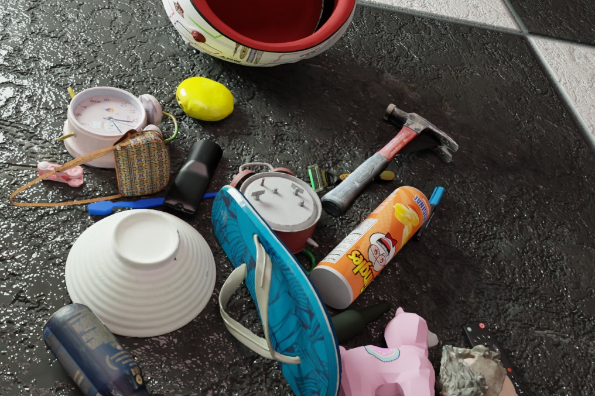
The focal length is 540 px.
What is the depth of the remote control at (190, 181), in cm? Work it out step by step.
Edges: (213, 141), (177, 211)
Actual size across the view ~ 10.9 cm
Size in the image = sqrt((213 - 177)**2 + (211 - 141)**2) = 79 px
Depth = focal length * actual size / size in the image = 540 * 10.9 / 79 = 74.5 cm
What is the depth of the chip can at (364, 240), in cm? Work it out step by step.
Edges: (421, 192), (322, 298)
Actual size across the view ~ 19.6 cm
Size in the image = sqrt((421 - 322)**2 + (298 - 192)**2) = 145 px
Depth = focal length * actual size / size in the image = 540 * 19.6 / 145 = 73.0 cm
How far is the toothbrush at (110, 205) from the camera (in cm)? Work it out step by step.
Edges: (86, 207), (213, 197)
Actual size across the view ~ 17.1 cm
Size in the image = sqrt((213 - 86)**2 + (207 - 197)**2) = 127 px
Depth = focal length * actual size / size in the image = 540 * 17.1 / 127 = 72.7 cm
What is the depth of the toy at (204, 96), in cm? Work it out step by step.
Edges: (175, 97), (233, 97)
Actual size across the view ~ 9.1 cm
Size in the image = 233 - 175 = 58 px
Depth = focal length * actual size / size in the image = 540 * 9.1 / 58 = 84.7 cm
